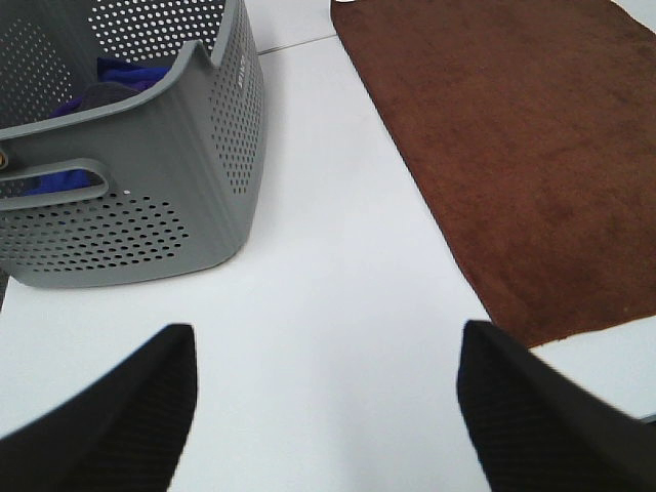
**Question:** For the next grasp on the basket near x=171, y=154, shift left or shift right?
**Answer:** left

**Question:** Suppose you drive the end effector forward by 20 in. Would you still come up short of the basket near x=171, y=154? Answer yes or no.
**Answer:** no

